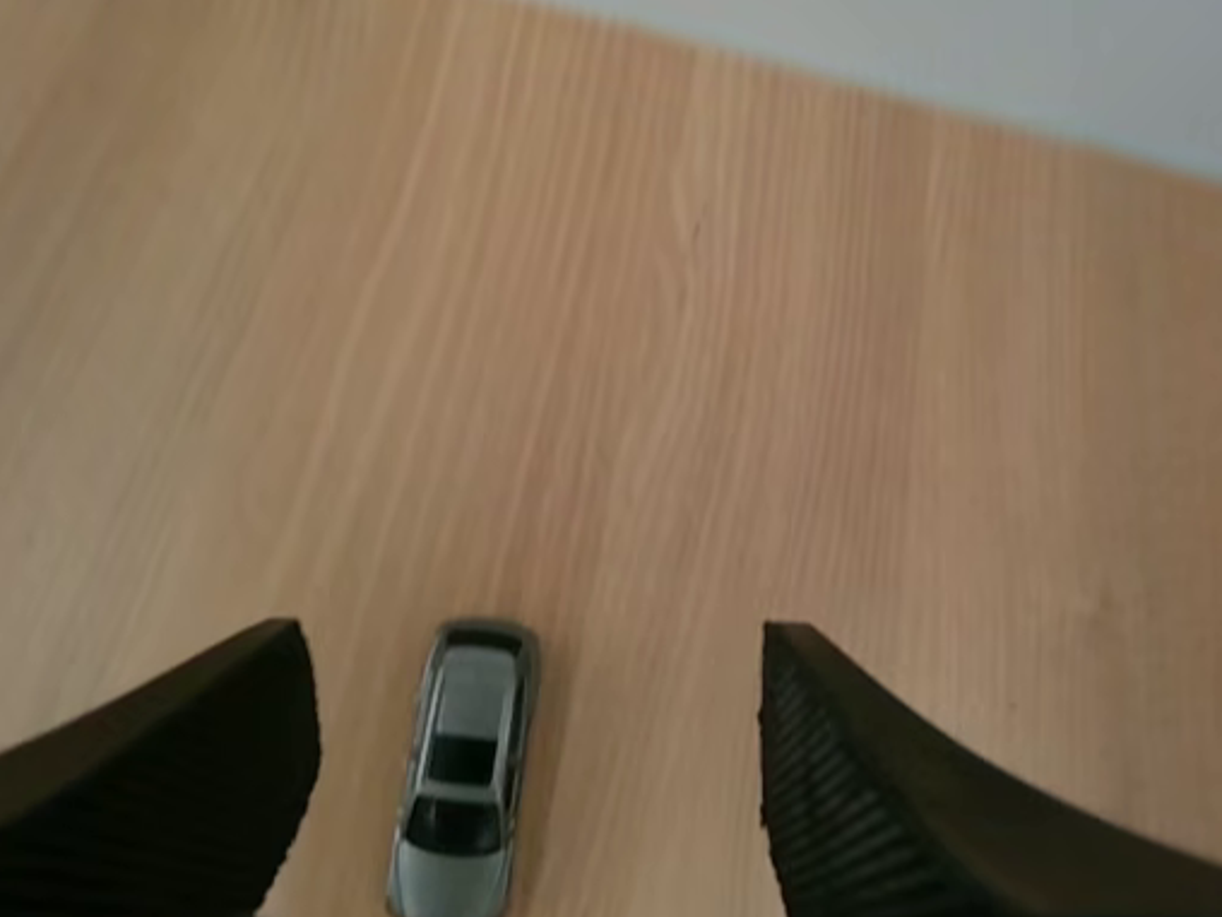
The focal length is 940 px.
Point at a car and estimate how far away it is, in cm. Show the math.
Location: (453, 841)
Opposite edges: (408, 770), (522, 786)
Size in pixels = √((522 - 408)² + (786 - 770)²) = 115 px
True size ≈ 2.5 cm
Distance from the camera = focal length · true size / size in pixels = 940 · 2.5 / 115 = 20.4 cm
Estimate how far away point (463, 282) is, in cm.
26.9
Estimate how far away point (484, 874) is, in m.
0.198
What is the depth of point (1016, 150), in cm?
32.5
